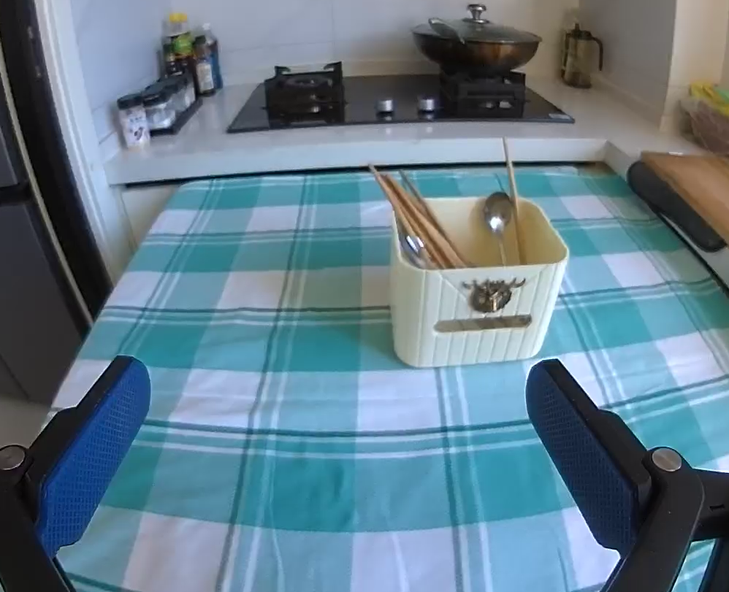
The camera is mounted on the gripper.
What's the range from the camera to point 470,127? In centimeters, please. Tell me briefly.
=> Point 470,127 is at a depth of 83.3 cm.
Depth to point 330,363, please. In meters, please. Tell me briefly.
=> Point 330,363 sits 0.463 m from the camera.
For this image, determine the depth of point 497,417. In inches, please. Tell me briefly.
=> Point 497,417 lies at roughly 15.8 in from the camera.
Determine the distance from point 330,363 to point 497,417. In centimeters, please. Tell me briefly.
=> The 3D distance between point 330,363 and point 497,417 comes to 17.6 cm.
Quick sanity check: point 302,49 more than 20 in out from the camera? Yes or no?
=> Yes
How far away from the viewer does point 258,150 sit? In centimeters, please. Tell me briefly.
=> Point 258,150 sits 77.6 cm from the camera.
